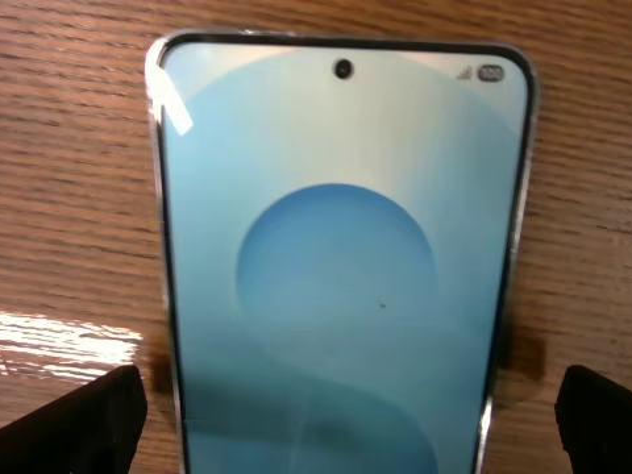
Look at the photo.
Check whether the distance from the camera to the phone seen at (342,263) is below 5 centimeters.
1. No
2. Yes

1

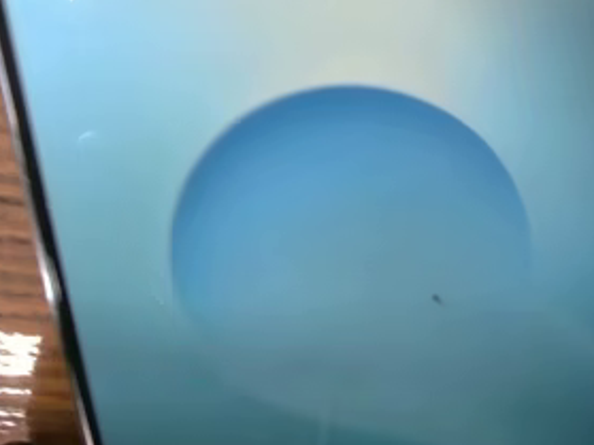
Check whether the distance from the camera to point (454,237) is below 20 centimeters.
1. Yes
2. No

1

